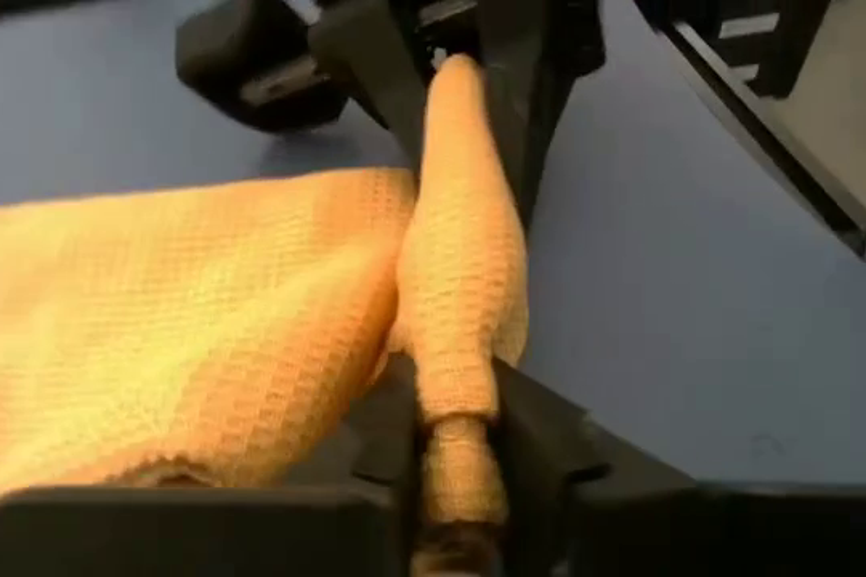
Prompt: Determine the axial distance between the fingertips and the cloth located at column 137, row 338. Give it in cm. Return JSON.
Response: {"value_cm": 4.9}

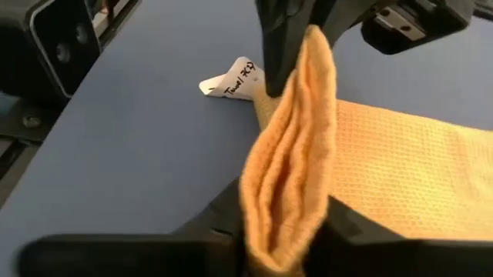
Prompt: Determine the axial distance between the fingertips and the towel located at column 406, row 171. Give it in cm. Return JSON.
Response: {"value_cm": 4.0}

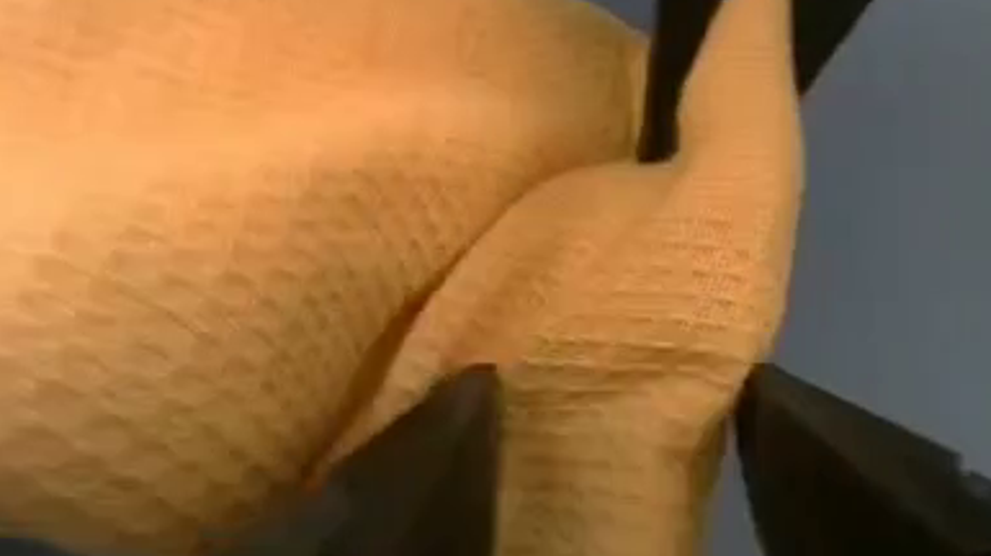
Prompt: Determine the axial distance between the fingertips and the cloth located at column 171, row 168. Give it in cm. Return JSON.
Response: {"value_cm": 1.4}

